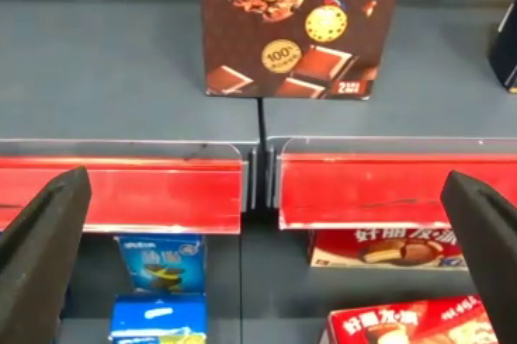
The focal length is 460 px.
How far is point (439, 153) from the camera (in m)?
0.234
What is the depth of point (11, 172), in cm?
23.6
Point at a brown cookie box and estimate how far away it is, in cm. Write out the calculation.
Pixel: (302, 16)
Endpoints: (203, 22), (389, 22)
Apparent span = 389 - 203 = 186 px
Real span ~ 9.0 cm
Depth = focal length * real span / apparent span = 460 * 9.0 / 186 = 22.3 cm
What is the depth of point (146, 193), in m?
0.240
